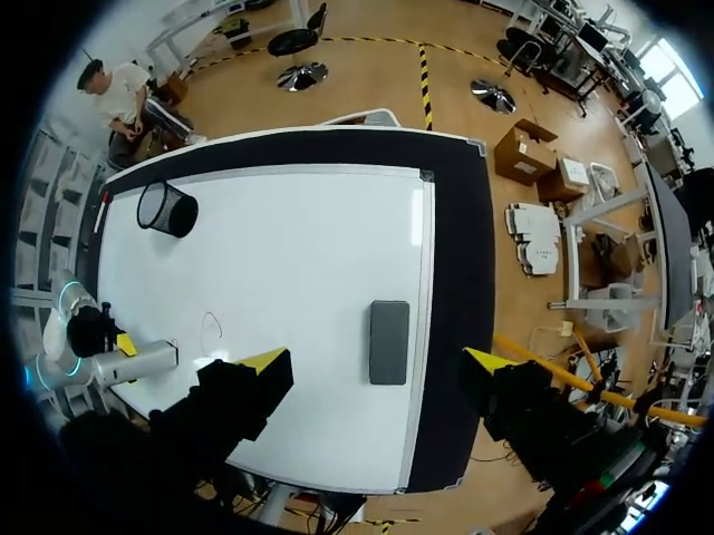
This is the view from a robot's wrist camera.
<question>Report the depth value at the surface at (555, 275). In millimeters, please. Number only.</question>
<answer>1094</answer>
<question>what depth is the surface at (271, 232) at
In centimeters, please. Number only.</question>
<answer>33.3</answer>
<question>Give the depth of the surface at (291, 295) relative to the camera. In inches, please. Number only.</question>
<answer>12.7</answer>
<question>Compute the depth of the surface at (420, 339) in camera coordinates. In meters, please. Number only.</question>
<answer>0.317</answer>
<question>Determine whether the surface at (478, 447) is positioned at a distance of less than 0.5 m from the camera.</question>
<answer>No.</answer>
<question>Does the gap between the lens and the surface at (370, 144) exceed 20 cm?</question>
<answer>Yes.</answer>
